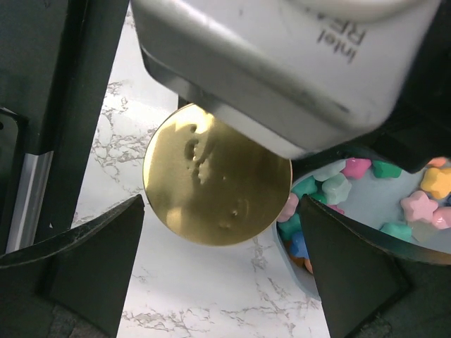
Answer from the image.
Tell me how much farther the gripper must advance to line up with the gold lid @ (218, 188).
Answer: Approx. 0.9 centimetres
